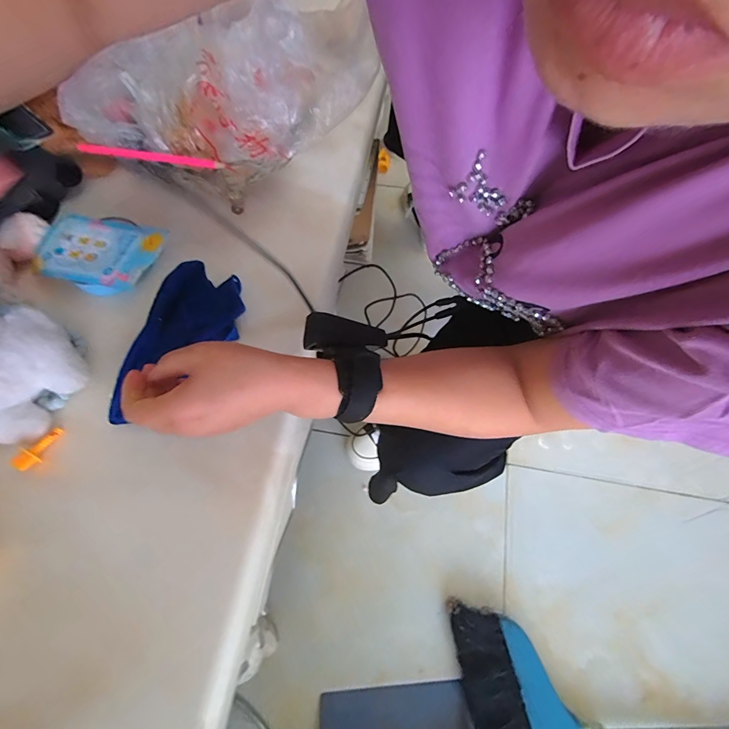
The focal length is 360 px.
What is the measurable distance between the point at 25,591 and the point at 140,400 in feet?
0.709

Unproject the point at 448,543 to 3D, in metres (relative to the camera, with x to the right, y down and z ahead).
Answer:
(0.170, 0.362, 0.735)

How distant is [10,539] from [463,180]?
492 mm

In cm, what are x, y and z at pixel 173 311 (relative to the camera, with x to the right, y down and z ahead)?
(-19.8, -5.5, 37.5)

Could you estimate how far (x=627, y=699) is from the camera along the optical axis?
0.623 m

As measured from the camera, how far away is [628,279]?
19.0 cm

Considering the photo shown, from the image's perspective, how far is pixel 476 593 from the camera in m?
0.686

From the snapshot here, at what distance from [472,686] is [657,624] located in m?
0.383

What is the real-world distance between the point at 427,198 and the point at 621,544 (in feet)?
2.704

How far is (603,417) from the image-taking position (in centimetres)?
23.3

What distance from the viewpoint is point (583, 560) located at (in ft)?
2.350

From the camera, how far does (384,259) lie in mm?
1060

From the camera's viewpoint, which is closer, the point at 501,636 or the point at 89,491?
the point at 89,491

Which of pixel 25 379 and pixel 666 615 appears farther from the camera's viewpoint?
pixel 666 615

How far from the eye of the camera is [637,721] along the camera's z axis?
60.9 centimetres

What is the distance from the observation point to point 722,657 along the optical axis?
0.666 metres

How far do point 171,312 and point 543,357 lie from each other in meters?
0.358

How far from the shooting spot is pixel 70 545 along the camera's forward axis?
0.329 meters

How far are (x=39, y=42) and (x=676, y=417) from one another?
408 millimetres

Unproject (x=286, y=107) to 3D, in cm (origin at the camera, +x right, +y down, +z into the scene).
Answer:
(-7.5, -24.5, 34.6)

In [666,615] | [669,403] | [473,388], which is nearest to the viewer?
[669,403]

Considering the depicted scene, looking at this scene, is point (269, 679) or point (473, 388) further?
point (269, 679)

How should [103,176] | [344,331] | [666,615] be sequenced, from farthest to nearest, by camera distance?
[666,615] → [103,176] → [344,331]
